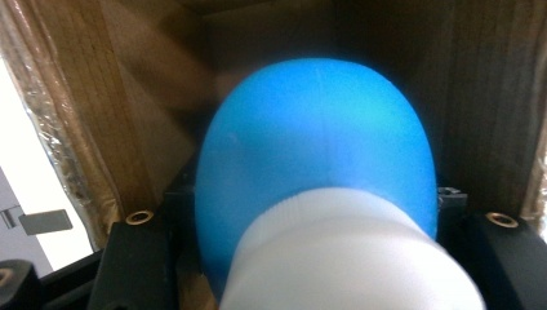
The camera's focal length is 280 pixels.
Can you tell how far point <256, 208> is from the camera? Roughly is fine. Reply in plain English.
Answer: Close to 8 cm.
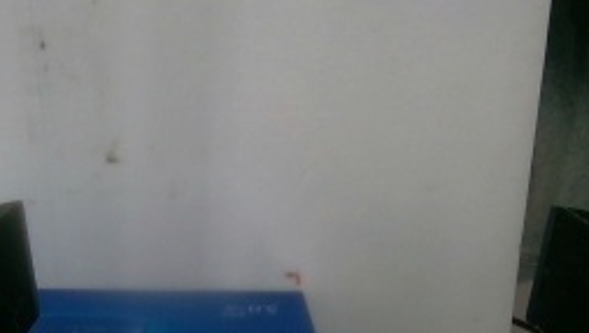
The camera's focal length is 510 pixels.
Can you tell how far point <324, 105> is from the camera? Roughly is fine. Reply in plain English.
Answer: Close to 31 cm.
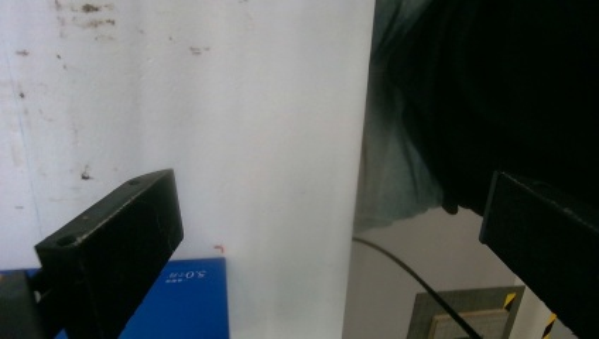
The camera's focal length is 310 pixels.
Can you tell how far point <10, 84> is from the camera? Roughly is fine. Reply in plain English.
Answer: Close to 23 cm.
